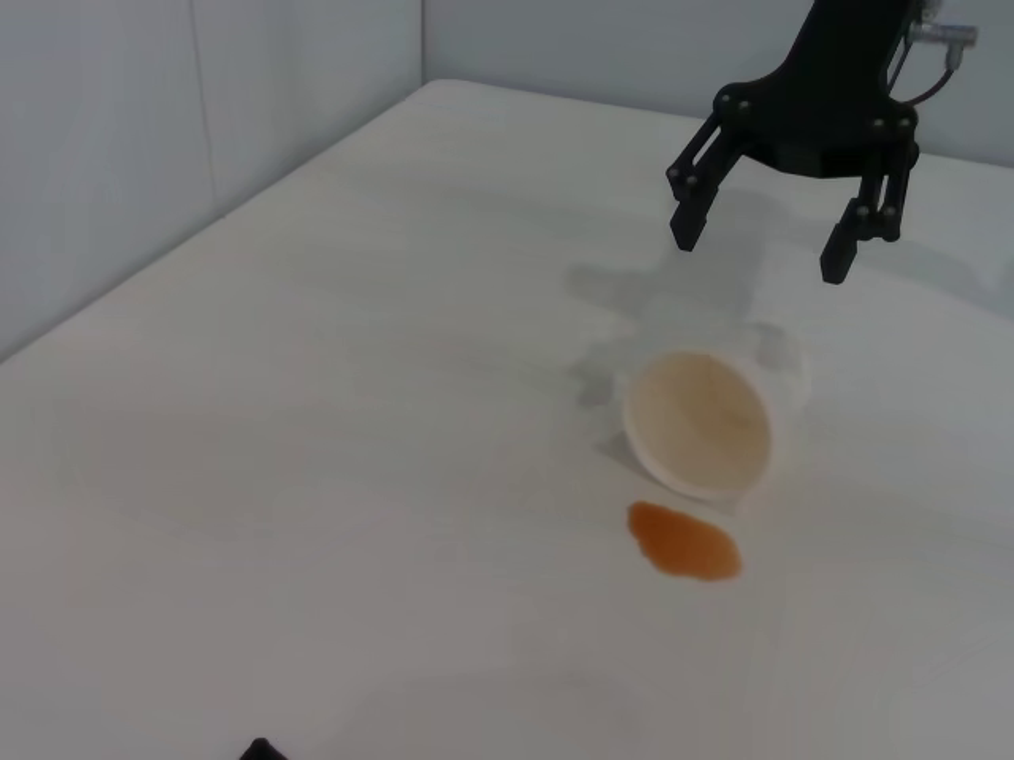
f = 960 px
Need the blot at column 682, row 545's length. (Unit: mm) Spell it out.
Forty-nine millimetres
